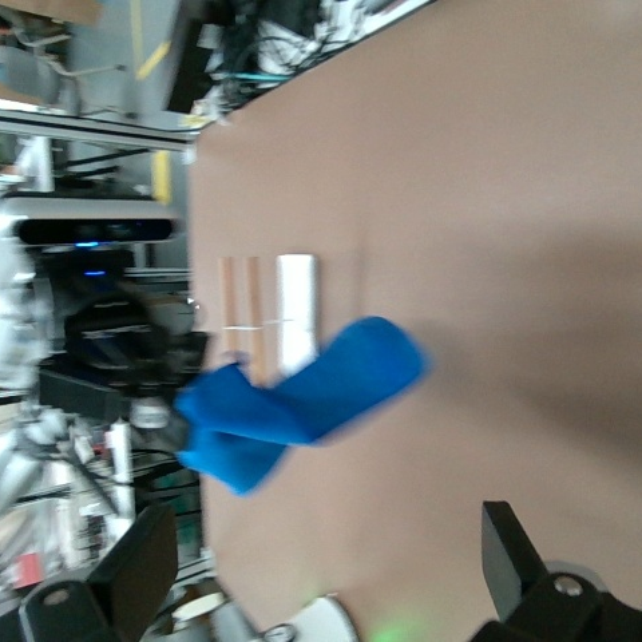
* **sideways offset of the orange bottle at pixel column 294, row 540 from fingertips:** No orange bottle in this image
